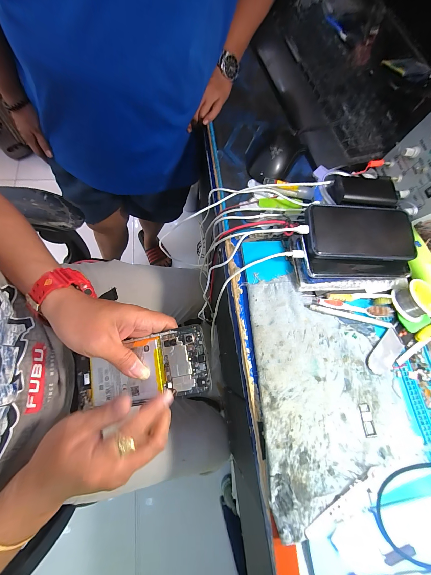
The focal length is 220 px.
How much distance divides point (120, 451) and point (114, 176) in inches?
20.16

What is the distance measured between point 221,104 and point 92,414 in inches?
20.96

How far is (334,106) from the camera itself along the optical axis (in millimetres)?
439

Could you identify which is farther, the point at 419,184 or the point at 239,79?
the point at 239,79

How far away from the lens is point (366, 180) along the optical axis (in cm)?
34.9

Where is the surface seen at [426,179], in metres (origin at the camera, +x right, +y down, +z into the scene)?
(0.326, -0.166, 0.347)

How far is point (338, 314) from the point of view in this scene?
328 mm

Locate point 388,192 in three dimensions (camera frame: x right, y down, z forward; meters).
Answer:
(0.265, -0.145, 0.342)

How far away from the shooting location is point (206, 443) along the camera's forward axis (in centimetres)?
47.6

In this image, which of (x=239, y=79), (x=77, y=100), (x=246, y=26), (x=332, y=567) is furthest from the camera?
(x=239, y=79)

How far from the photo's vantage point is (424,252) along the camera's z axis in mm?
340

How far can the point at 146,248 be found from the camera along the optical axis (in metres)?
1.170

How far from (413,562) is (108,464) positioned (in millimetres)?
345

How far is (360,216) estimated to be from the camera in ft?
1.082

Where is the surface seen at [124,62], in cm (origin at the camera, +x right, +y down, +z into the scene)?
(-12.4, -30.6, 30.6)

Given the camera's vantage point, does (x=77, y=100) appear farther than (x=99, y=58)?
Yes

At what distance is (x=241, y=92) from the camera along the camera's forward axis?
0.469 metres

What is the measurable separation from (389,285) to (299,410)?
23.1 cm

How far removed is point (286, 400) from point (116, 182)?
0.548 m

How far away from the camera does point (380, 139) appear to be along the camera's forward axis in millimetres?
421

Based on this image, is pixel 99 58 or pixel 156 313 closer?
pixel 156 313

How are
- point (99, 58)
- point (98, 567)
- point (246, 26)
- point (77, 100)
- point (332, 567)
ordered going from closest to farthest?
point (332, 567)
point (99, 58)
point (77, 100)
point (246, 26)
point (98, 567)

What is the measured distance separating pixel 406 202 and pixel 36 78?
621mm
